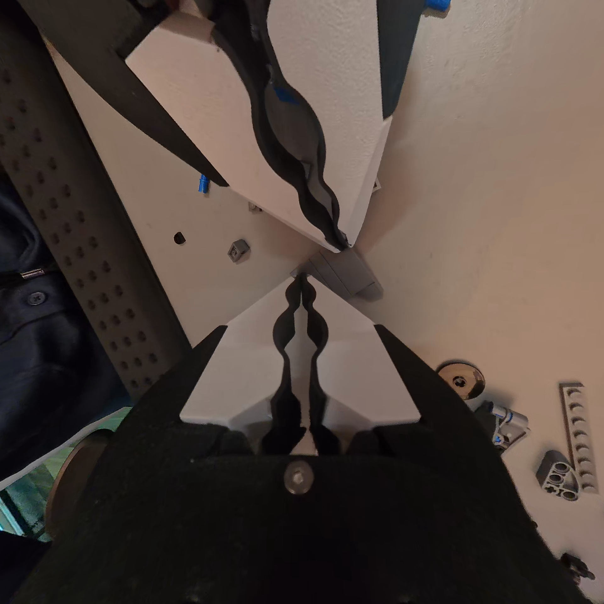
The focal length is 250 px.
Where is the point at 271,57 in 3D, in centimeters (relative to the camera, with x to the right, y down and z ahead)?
(-0.8, -6.2, 6.4)

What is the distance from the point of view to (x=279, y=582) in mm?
38

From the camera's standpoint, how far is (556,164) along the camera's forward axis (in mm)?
105

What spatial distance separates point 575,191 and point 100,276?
0.309 metres

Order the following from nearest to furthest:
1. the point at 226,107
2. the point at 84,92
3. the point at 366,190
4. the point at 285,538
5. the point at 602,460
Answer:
the point at 285,538, the point at 226,107, the point at 366,190, the point at 602,460, the point at 84,92

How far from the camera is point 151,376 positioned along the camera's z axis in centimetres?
23.4

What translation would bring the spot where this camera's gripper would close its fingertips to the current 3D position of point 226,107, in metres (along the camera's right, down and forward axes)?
(-0.022, -0.041, -0.080)

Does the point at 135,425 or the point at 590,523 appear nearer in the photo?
the point at 135,425

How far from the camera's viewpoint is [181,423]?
6.3 centimetres

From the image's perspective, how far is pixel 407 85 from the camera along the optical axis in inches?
4.56

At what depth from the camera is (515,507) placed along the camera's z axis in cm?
4.9

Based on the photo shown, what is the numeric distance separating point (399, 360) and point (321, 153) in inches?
2.83

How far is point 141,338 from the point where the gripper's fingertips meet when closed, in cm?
16.8

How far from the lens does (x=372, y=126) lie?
76mm

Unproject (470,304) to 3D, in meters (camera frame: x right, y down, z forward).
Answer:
(0.088, 0.001, 0.132)

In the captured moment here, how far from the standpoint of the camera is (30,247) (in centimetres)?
25.4

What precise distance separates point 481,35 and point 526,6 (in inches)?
0.56

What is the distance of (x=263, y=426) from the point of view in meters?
0.070

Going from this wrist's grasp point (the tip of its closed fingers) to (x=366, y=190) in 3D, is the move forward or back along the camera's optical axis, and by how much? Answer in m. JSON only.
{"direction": "back", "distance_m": 0.054}

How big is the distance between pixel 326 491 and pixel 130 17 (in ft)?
0.364

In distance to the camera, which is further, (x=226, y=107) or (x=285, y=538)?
(x=226, y=107)

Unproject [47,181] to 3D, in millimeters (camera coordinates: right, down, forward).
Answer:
(-208, -99, 207)

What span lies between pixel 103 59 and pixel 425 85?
0.122 m

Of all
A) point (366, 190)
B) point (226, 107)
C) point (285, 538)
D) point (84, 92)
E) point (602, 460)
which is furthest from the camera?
point (84, 92)

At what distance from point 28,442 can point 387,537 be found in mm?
353

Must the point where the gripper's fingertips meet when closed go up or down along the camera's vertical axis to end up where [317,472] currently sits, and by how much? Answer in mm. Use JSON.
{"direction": "down", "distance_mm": 49}
